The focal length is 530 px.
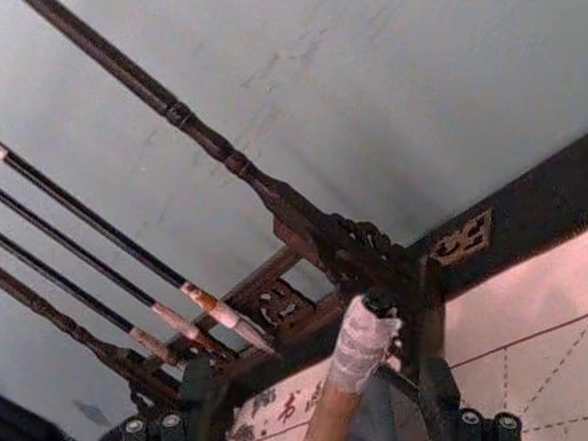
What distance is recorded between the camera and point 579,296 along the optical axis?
0.827 ft

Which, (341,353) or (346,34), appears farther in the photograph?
(346,34)

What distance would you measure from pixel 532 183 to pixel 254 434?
0.966ft

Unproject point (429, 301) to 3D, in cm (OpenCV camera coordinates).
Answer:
(8.4, 5.0, 32.6)

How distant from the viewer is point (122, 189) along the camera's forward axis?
497 mm

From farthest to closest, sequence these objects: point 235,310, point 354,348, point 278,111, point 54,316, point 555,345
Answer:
point 54,316 → point 278,111 → point 235,310 → point 555,345 → point 354,348

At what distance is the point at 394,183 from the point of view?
406mm

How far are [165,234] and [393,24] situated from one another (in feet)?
1.00

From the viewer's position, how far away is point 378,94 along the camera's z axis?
1.185 ft

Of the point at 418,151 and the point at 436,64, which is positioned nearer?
the point at 436,64

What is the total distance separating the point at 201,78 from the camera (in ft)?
1.28

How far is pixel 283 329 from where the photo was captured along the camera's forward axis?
365 mm

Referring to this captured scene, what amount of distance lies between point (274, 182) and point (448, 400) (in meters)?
0.17

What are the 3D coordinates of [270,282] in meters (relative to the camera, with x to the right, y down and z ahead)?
(-0.015, 0.040, 0.340)

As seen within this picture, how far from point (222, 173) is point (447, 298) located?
213 millimetres

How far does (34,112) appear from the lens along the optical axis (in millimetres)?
462

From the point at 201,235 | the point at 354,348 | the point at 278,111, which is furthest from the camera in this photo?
the point at 201,235

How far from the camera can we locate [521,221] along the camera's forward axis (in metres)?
0.33

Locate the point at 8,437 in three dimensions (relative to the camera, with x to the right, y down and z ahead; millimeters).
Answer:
(-498, 379, 916)

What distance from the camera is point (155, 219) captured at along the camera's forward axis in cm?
51.1

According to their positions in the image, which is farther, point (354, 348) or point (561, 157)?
point (561, 157)

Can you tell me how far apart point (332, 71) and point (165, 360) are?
248 millimetres

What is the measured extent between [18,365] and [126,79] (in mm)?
728
